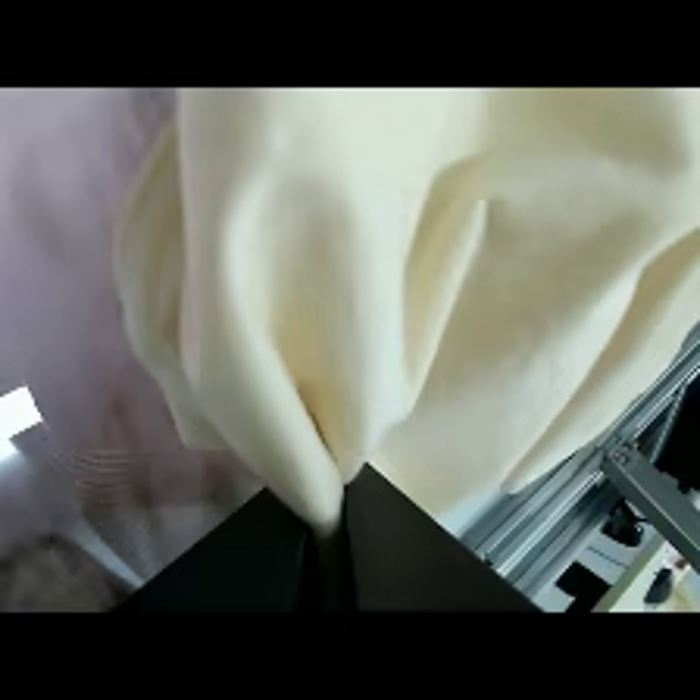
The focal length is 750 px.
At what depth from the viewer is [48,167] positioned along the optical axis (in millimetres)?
169

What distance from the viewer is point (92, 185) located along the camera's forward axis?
0.177 m

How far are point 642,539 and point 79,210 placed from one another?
67.2 cm

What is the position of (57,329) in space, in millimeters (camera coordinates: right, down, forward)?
(-68, -8, 189)

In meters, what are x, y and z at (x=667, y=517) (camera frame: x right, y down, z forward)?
(0.230, 0.105, 0.507)

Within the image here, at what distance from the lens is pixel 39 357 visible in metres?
0.190

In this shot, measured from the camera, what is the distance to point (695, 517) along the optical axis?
0.515 meters

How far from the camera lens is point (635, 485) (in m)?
0.525

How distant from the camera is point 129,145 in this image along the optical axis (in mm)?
178

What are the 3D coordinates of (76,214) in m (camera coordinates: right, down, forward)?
(-0.059, -0.035, 0.178)

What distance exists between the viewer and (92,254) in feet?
0.605

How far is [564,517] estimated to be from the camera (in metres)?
0.542

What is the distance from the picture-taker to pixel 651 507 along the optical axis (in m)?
0.514

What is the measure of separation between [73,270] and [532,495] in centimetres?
40.0
